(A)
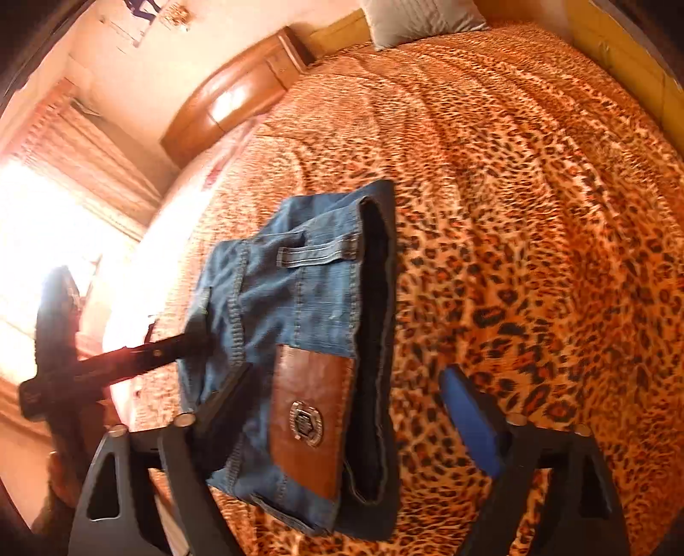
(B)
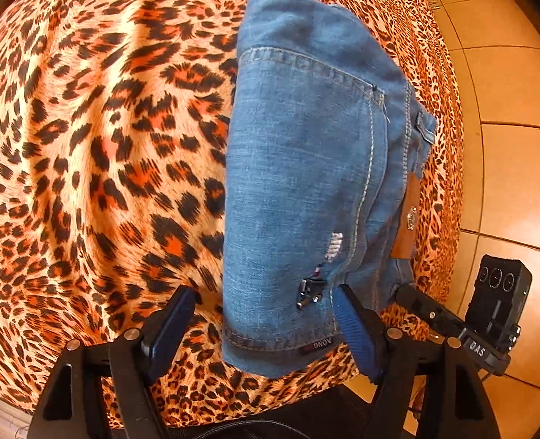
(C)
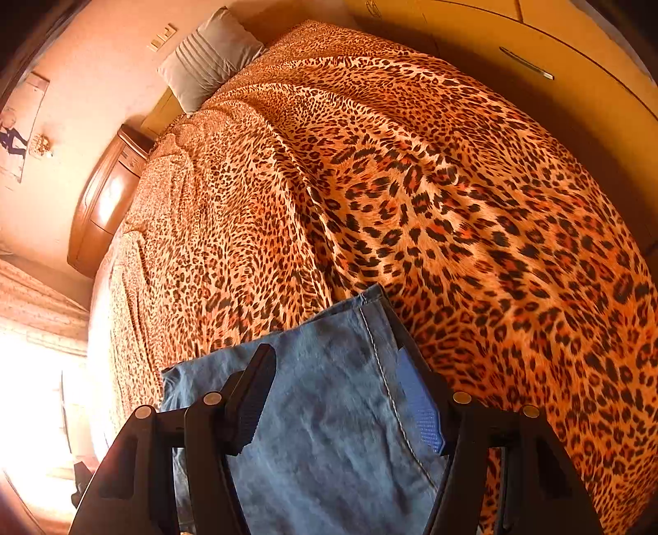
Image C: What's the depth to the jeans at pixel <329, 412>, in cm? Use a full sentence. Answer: The estimated depth of the jeans at pixel <329, 412> from the camera is 16.5 cm.
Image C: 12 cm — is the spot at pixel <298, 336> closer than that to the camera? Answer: no
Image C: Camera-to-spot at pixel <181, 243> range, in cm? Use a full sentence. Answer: From the lens, the spot at pixel <181, 243> is about 40.0 cm away.
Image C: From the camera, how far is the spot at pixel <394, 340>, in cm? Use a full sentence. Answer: The spot at pixel <394, 340> appears at a camera distance of 16.3 cm.
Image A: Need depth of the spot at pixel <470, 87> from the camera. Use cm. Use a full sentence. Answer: The spot at pixel <470, 87> sits 36.4 cm from the camera.
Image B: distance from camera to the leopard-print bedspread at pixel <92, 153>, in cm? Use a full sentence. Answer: In camera coordinates, the leopard-print bedspread at pixel <92, 153> has a depth of 8.4 cm.
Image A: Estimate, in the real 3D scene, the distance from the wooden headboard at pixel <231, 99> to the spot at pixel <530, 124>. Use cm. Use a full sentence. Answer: The Euclidean distance from the wooden headboard at pixel <231, 99> to the spot at pixel <530, 124> measures 177.2 cm.
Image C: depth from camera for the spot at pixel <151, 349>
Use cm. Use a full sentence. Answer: The distance from the camera to the spot at pixel <151, 349> is 37.1 cm.
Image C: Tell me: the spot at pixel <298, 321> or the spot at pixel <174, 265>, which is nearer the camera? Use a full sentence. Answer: Of the spot at pixel <298, 321> and the spot at pixel <174, 265>, nearest the camera position is the spot at pixel <298, 321>.
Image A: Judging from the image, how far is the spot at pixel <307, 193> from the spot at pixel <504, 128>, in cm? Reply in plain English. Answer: Straight-line distance, the spot at pixel <307, 193> to the spot at pixel <504, 128>: 34.9 cm.
